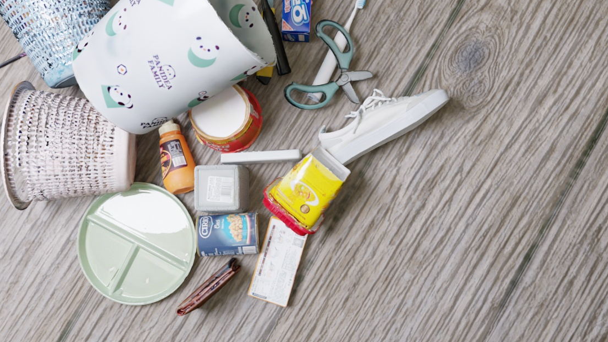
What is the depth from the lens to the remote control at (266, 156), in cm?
94.3
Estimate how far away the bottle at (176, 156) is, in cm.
95.6
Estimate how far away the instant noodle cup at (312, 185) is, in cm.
88.9
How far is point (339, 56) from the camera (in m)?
0.93
